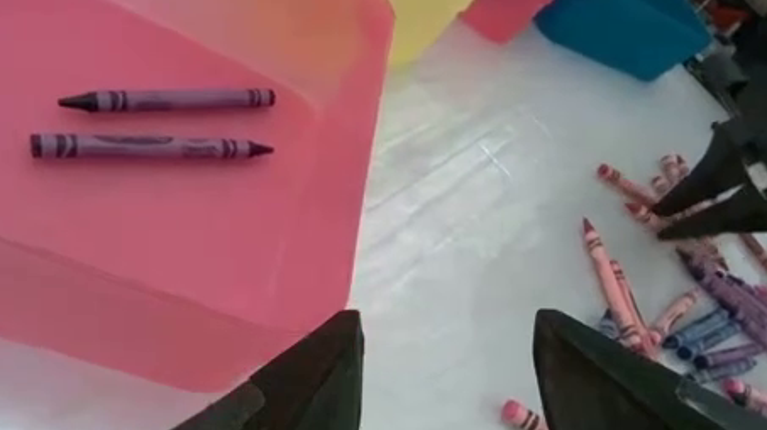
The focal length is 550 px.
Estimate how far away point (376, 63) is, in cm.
23.9
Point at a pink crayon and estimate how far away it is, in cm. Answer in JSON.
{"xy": [518, 415], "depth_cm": 24.5}
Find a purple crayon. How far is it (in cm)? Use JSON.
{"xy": [202, 99], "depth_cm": 24.7}
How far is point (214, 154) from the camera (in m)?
0.236
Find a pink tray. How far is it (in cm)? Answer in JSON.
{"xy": [161, 270], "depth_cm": 20.0}
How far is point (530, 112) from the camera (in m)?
0.426
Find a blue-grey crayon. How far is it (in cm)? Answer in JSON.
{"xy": [740, 366], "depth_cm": 36.9}
